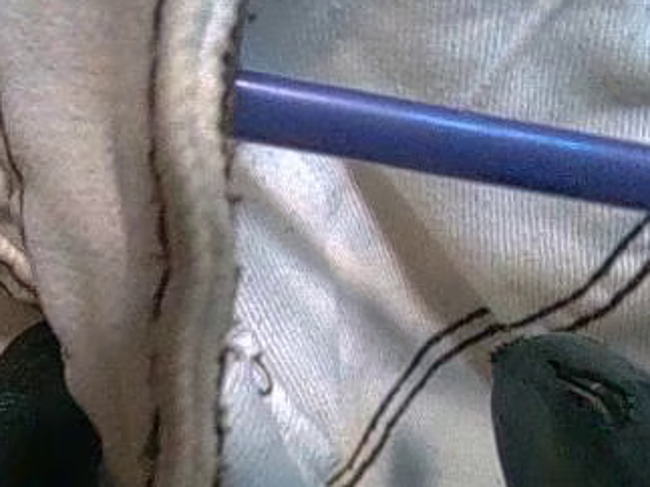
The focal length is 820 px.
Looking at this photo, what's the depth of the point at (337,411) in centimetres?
Around 12.4 cm.
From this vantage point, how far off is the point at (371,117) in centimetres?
Around 8.7 cm.
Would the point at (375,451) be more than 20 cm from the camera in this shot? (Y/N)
N
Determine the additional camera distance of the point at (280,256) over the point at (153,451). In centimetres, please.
It's 3.8 cm farther away.
